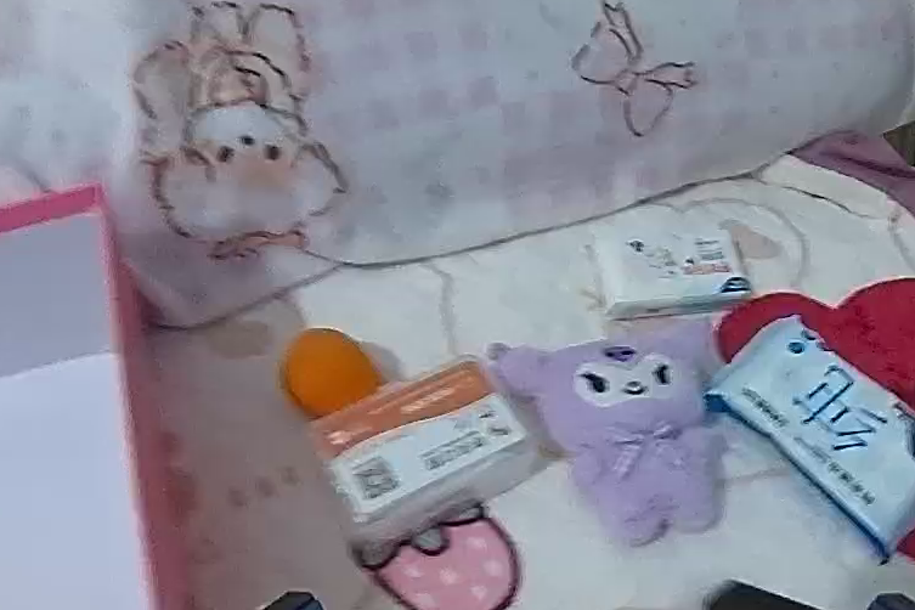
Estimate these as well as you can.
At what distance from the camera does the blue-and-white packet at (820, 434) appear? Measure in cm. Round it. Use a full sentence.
The distance between the lens and the blue-and-white packet at (820, 434) is 43 cm.
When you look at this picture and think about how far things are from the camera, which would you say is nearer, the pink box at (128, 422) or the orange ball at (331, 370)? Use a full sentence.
Between the pink box at (128, 422) and the orange ball at (331, 370), the lens is nearest to the pink box.
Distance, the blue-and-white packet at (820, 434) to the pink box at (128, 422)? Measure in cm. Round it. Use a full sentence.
The real-world distance between the blue-and-white packet at (820, 434) and the pink box at (128, 422) is approximately 31 cm.
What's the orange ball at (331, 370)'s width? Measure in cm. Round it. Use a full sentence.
From the image, the width of the orange ball at (331, 370) is estimated at 4 cm.
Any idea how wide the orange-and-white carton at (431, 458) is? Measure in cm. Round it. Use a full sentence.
The real width of the orange-and-white carton at (431, 458) is roughly 9 cm.
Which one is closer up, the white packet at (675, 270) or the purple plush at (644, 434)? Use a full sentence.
The white packet at (675, 270) and the purple plush at (644, 434) differ in depth, and the closer of them is the purple plush.
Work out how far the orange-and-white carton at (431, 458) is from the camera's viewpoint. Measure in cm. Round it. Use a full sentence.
The orange-and-white carton at (431, 458) has a depth from the camera of 38 cm.
